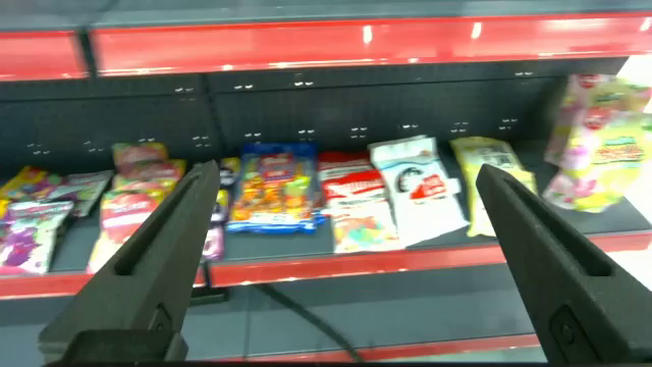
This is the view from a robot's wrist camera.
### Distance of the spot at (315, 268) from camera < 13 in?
no

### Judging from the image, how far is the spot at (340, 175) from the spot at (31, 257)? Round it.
23 in

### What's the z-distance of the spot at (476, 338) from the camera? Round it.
36 in

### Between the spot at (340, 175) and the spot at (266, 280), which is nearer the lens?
the spot at (266, 280)

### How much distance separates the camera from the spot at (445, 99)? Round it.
29 in

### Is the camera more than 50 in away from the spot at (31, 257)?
no

